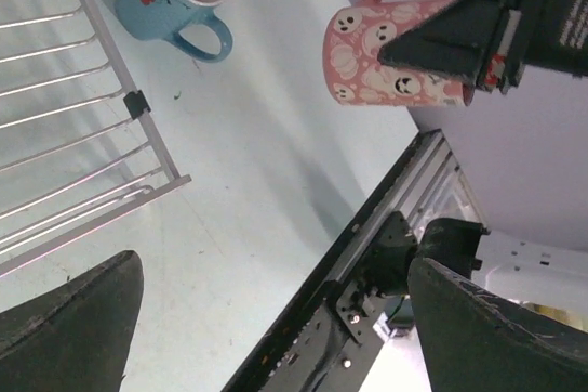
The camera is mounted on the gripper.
**Question:** In a y-up frame laid over the photo, is the y component of the offset vector from the blue mug at (165, 10) toward the speckled pink mug at (365, 82) positive or negative?
**Answer:** negative

**Question:** Is more or less of the blue mug at (165, 10) found on the photo's right half than on its left half?
**Answer:** less

**Question:** Keeping the speckled pink mug at (365, 82) visible while masking the blue mug at (165, 10), from which side of the image should a card slide in: left or right?
**Answer:** left

